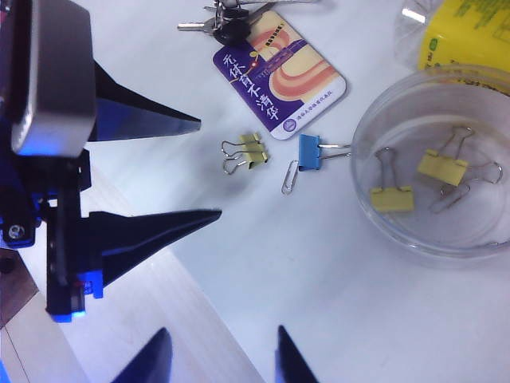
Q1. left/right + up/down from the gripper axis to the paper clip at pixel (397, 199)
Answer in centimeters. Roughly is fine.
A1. Right 9 centimeters, then down 4 centimeters.

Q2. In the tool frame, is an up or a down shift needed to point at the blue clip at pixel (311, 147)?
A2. Down.

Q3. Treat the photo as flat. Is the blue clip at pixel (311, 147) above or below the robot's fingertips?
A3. Above.

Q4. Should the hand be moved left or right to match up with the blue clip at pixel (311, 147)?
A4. Right.

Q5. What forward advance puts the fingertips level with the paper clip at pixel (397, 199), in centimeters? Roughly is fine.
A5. About 13 centimeters.

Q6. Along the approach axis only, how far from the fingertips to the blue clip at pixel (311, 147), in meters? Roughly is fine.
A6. About 0.18 meters.

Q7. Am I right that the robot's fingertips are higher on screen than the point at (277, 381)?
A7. Yes.

